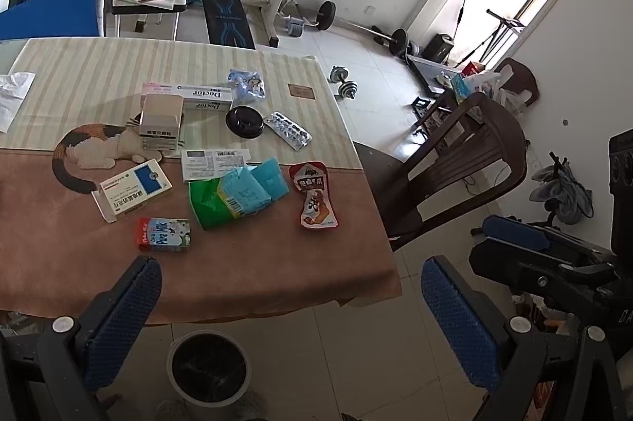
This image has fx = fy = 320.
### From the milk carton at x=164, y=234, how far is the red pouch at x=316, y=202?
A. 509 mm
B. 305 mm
B

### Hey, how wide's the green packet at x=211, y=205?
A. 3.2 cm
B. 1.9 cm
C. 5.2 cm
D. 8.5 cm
D

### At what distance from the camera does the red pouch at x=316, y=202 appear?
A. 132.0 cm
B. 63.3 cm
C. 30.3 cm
B

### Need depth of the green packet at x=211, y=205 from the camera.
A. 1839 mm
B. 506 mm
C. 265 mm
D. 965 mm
B

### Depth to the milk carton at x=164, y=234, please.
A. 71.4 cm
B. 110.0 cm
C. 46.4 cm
C

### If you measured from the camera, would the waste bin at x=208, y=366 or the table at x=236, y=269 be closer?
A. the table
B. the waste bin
A

